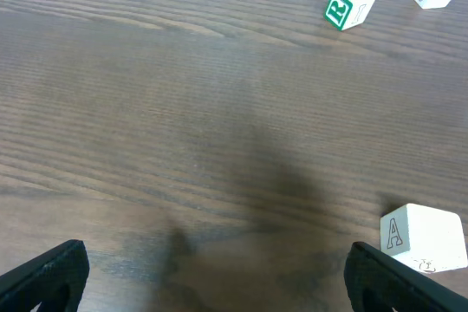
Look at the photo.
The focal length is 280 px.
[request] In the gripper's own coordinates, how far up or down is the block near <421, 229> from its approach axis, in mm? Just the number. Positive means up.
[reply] -32
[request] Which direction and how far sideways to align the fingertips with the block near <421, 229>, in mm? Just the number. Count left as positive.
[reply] -116
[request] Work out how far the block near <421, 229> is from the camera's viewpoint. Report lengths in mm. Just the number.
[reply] 155
